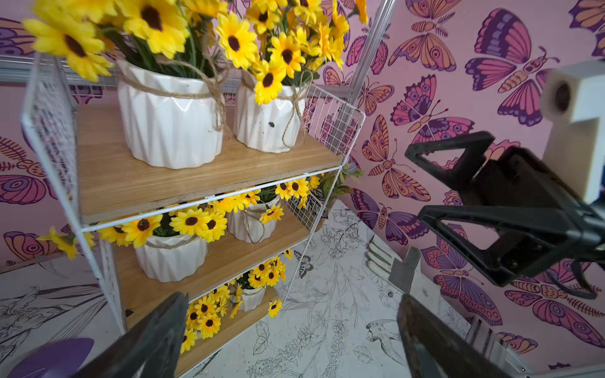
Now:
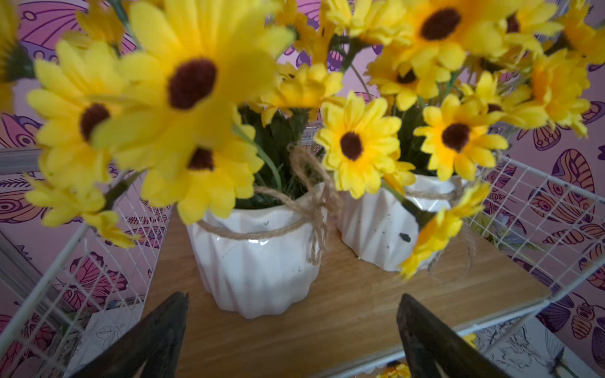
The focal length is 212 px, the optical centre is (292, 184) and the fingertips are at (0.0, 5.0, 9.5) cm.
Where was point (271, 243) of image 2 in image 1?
[191, 103]
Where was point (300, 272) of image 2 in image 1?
[209, 133]
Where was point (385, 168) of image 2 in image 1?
[250, 58]
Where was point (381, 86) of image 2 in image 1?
[249, 19]
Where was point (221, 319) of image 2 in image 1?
[154, 170]
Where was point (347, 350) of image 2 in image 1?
[239, 178]
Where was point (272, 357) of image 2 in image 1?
[194, 182]
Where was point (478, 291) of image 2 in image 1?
[310, 160]
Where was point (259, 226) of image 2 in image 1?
[183, 86]
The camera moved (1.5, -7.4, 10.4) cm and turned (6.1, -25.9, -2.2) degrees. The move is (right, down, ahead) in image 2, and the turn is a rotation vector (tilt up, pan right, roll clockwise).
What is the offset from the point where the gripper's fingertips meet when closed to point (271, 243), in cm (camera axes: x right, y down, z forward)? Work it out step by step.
Same point in image 1: (191, 103)
Lens distortion: small, but non-square pixels can throw off triangulation
Estimated depth ≈ 10.5 cm
Right of the camera ≈ -1.0 cm
Down from the camera ≈ 2.7 cm
From the fingertips = (right, down, depth) - fingertips = (-1.0, 2.7, 10.5) - (0.0, 5.0, 9.5) = (-1.0, -2.3, 1.0) cm
Would closing now pinch that exact spot? no
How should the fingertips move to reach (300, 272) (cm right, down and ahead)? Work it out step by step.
Same point in image 1: (209, 133)
Lens distortion: small, but non-square pixels can throw off triangulation
Estimated depth ≈ 12.6 cm
Right of the camera ≈ 0.5 cm
Down from the camera ≈ 4.9 cm
From the fingertips = (right, down, depth) - fingertips = (0.5, 4.9, 12.6) - (0.0, 5.0, 9.5) = (0.5, -0.1, 3.1) cm
Would closing now pinch that exact spot? no
